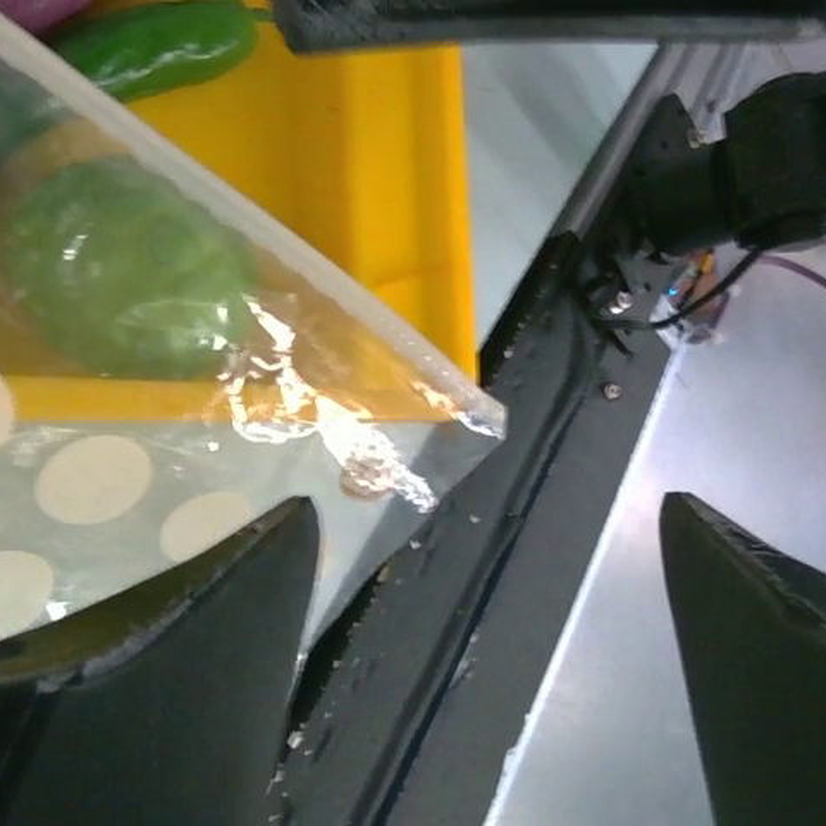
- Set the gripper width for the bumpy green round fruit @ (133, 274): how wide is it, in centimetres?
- My estimate is 7.1 cm.
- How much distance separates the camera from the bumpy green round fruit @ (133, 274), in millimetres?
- 204 mm, roughly.
